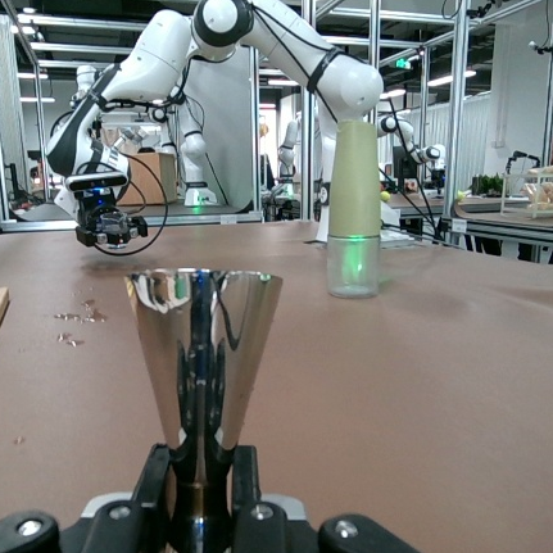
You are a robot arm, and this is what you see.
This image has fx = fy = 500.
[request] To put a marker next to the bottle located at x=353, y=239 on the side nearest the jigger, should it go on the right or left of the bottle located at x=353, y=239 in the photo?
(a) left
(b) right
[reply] a
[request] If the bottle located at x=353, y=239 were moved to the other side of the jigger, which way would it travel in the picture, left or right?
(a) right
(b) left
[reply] b
